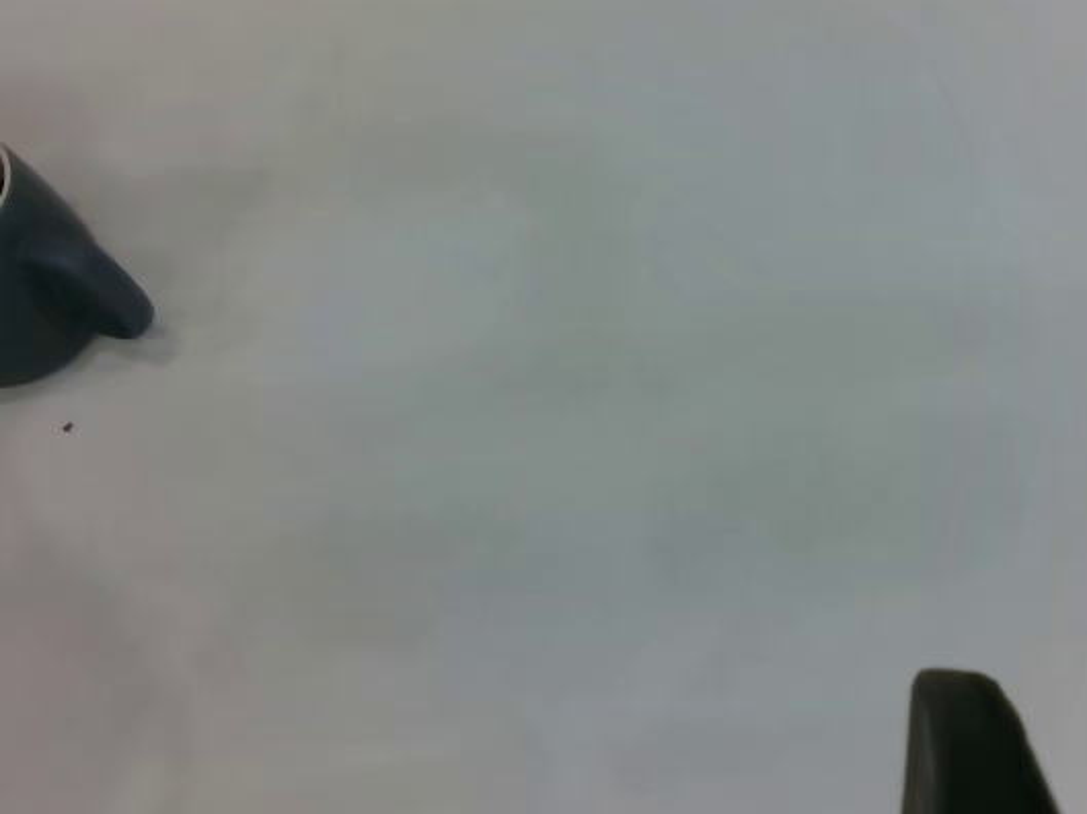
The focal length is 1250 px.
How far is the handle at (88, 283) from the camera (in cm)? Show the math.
True size: about 2.2 cm
Endpoints: (76, 297), (111, 260)
Size in the image = sqrt((111 - 76)^2 + (297 - 260)^2) = 51 px
Distance = focal length * true size / size in the image = 1250 * 2.2 / 51 = 53.9 cm
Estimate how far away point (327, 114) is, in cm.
63.6
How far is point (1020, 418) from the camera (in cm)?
53.0
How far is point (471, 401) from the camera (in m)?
0.547
